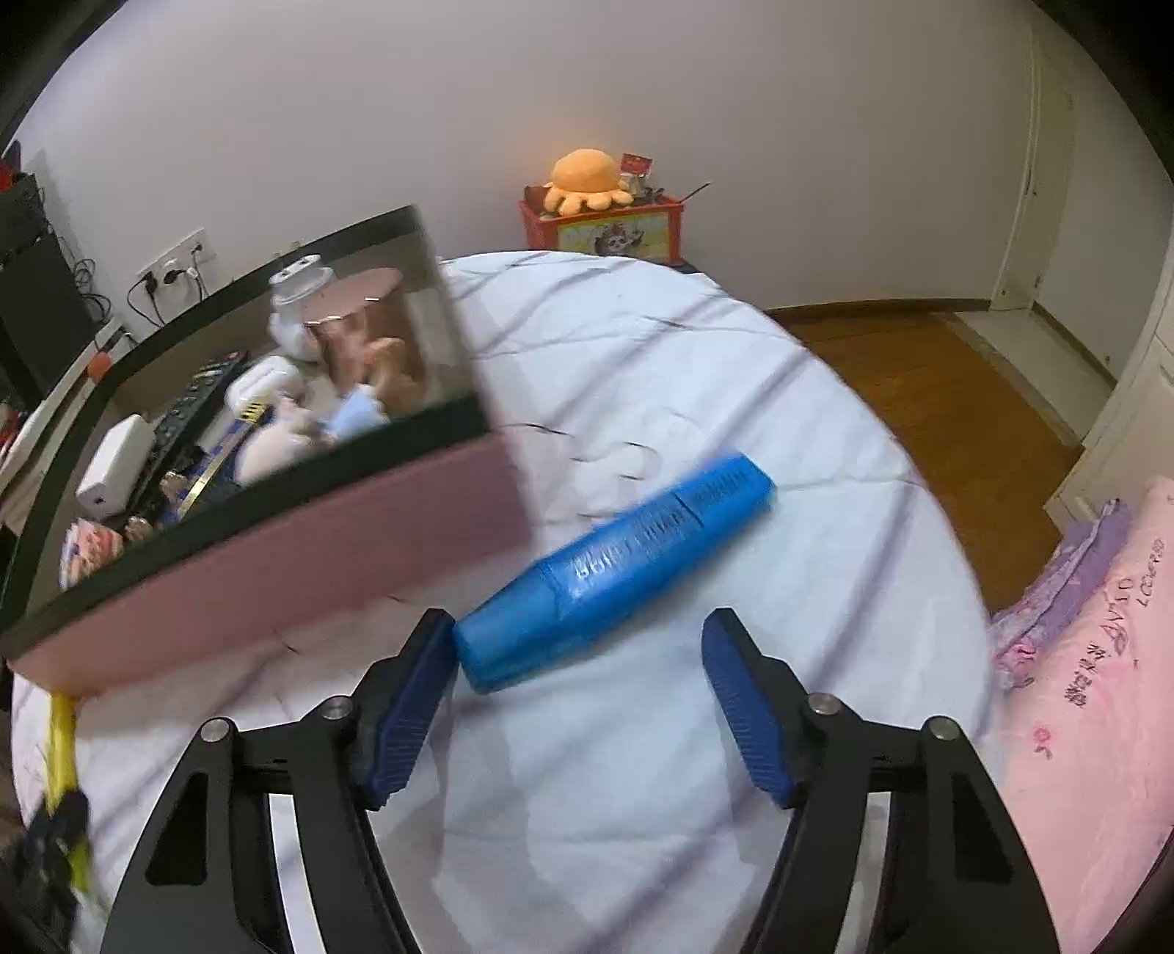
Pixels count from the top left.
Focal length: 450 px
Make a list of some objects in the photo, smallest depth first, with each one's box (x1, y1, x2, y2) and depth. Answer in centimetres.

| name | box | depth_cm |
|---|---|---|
| blue highlighter marker | [454, 454, 774, 691] | 11.2 |
| small figurine | [234, 396, 323, 486] | 12.4 |
| small figurine | [326, 338, 423, 441] | 14.2 |
| white bottle | [269, 255, 335, 361] | 18.8 |
| orange octopus plush toy | [544, 148, 633, 216] | 76.8 |
| red box | [518, 186, 684, 265] | 85.7 |

